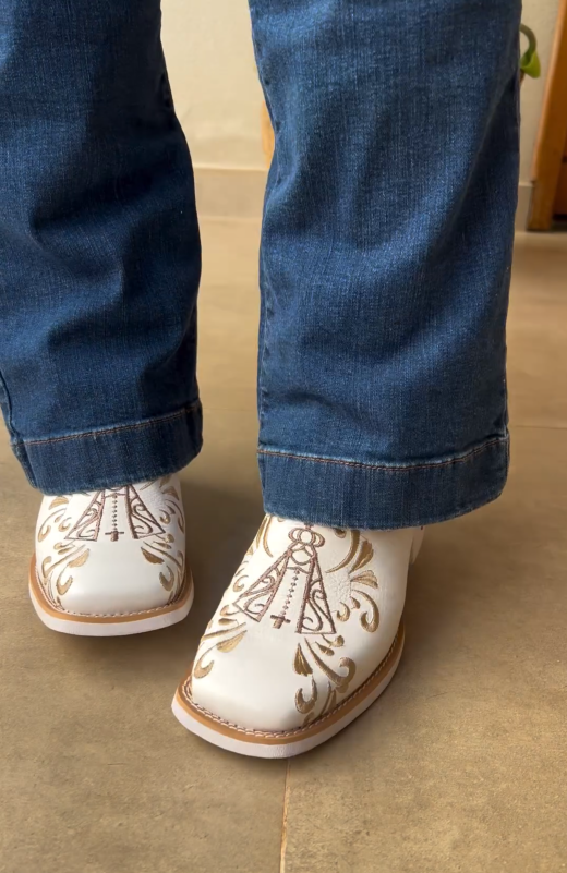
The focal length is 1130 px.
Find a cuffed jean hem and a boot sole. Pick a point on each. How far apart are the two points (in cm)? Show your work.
Cuffed jean hem: at (381, 488), depth ≈ 67.2 cm
Boot sole: at (289, 737), depth ≈ 64.6 cm
Gap across the image ≈ 15.1 cm
Depth gap = 67.2 − 64.6 = 2.6 cm
Total distance = √(gap across the image² + depth gap²) = √(15.1² + 2.6²) = 15.3 cm
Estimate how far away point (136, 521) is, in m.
0.737
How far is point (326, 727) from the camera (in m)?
0.661
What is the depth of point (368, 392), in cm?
65.8
